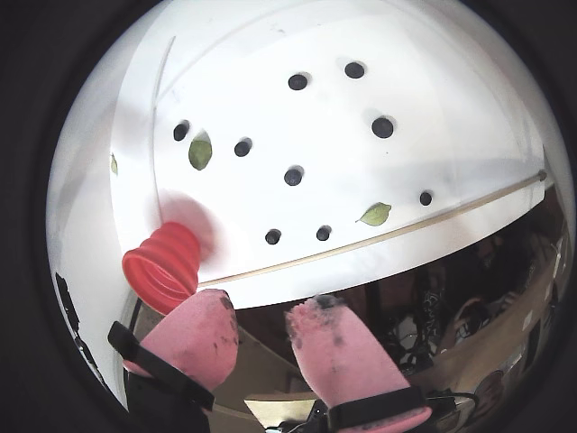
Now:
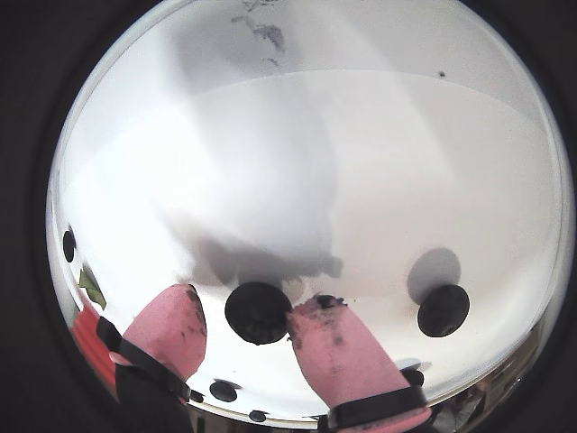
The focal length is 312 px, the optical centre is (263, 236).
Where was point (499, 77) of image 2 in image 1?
out of view
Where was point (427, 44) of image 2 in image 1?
out of view
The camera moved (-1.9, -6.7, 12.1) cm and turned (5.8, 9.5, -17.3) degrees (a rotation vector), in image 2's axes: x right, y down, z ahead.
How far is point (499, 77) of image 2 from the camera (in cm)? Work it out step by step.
Same point in image 1: out of view, so can't triangulate
Estimated depth ≈ 10.6 cm
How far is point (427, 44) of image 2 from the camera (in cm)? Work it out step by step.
Same point in image 1: out of view, so can't triangulate
Estimated depth ≈ 10.1 cm
